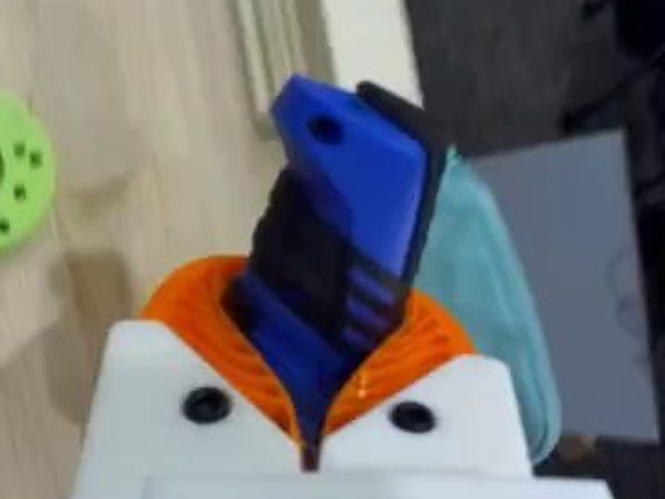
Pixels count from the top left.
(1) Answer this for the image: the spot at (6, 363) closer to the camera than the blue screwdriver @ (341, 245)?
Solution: no
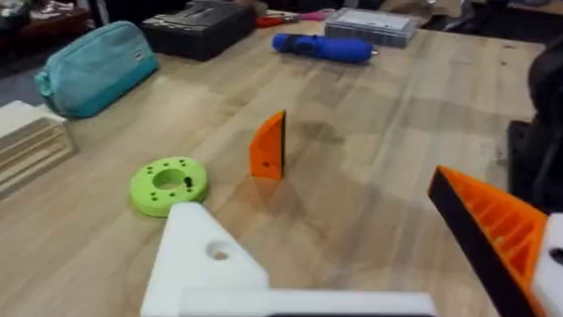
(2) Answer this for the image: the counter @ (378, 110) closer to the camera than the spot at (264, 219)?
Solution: no
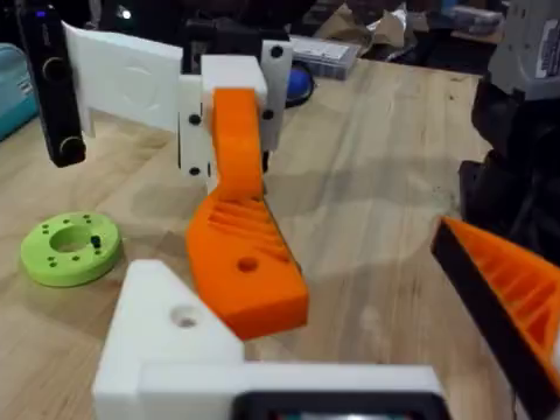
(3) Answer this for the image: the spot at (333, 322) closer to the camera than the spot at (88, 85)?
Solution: no
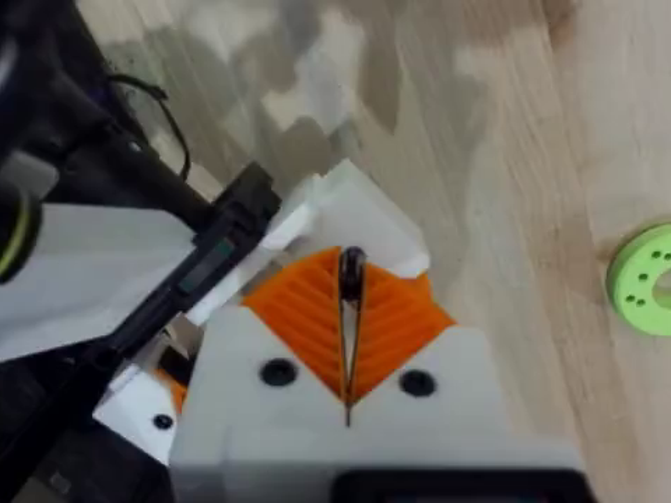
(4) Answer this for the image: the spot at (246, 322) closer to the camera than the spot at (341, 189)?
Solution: yes
